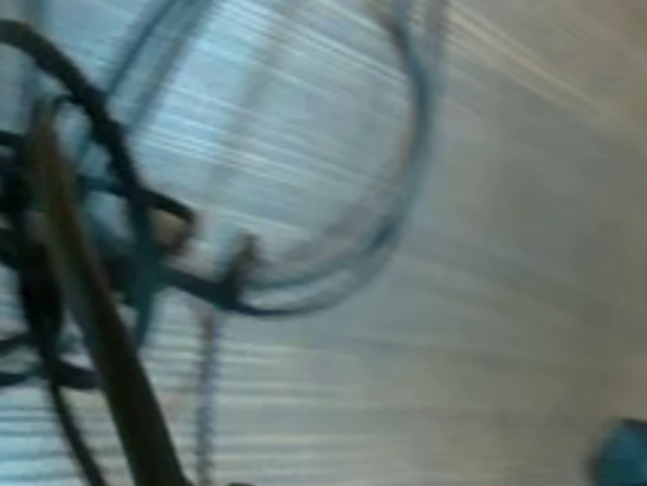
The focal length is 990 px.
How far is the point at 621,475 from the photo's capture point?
23.8 centimetres

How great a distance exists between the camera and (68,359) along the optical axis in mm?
301

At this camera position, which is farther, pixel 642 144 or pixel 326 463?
pixel 642 144

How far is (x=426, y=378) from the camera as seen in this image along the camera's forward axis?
46.8cm

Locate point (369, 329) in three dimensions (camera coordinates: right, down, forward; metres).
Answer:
(0.017, 0.035, 0.414)

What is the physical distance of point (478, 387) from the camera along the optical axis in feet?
1.669

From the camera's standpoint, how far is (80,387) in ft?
1.020

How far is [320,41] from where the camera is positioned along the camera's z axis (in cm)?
31.5

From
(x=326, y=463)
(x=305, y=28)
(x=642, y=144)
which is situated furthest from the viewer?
(x=642, y=144)

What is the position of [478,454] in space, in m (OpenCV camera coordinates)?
(0.080, 0.112, 0.545)

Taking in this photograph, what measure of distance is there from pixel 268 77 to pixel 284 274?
0.267 feet

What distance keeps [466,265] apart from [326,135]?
13.2cm

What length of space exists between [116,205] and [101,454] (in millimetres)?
99

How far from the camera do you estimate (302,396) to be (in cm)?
40.2

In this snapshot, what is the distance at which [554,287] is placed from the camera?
517mm

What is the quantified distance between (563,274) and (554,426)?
0.403 ft

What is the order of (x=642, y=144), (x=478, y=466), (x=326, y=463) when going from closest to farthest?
(x=326, y=463), (x=642, y=144), (x=478, y=466)

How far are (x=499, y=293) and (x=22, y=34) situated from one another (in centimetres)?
29.6

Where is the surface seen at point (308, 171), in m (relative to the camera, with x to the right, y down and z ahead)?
(-0.006, -0.025, 0.341)

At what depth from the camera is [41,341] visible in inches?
11.42

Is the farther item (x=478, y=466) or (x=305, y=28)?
(x=478, y=466)

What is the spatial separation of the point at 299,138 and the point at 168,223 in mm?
55
